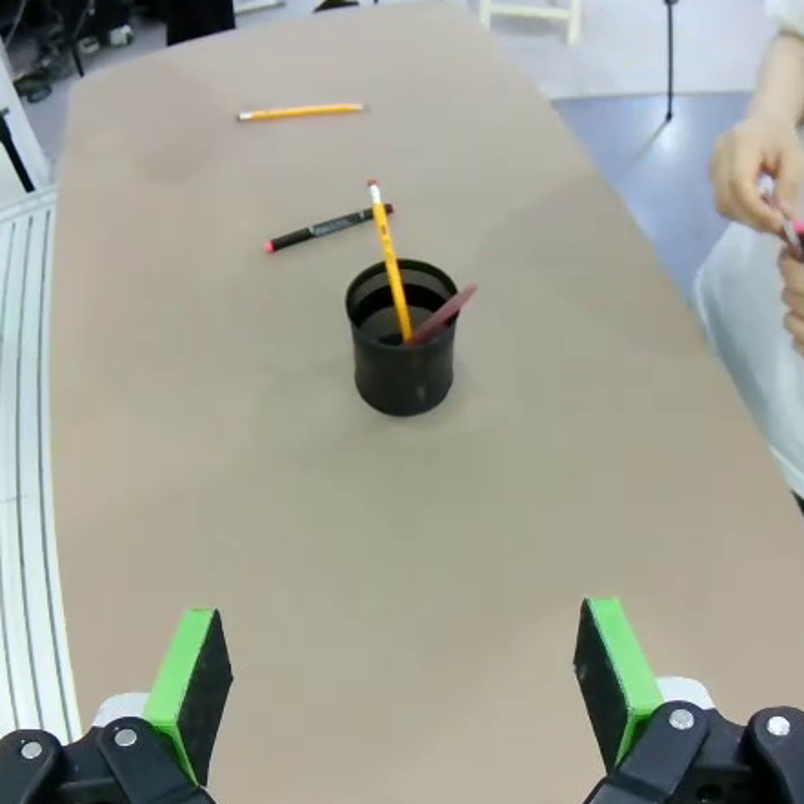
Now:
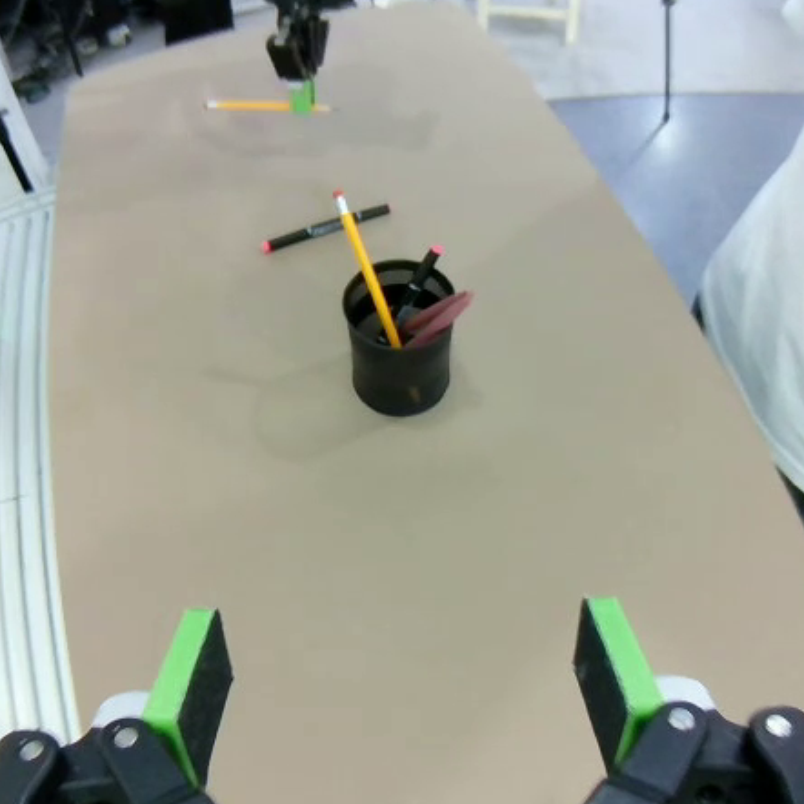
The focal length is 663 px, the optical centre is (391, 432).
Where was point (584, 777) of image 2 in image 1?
[584, 777]
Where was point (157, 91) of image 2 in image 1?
[159, 91]
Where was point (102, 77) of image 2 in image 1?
[104, 76]
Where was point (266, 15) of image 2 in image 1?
[268, 14]
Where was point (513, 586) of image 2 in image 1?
[516, 586]
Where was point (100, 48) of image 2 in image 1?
[102, 47]
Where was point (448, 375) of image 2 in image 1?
[451, 373]
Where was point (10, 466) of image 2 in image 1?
[11, 465]
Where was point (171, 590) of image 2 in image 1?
[173, 589]
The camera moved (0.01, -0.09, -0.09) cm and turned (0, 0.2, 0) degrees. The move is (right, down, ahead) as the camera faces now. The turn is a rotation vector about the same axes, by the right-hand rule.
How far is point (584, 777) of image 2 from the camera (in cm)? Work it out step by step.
Same point in image 1: (584, 777)
Lens distortion: too large to triangulate
Depth ≈ 40.5 cm
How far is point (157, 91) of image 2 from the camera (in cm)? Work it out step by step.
Same point in image 1: (159, 91)
Lens distortion: too large to triangulate
Depth ≈ 77.1 cm
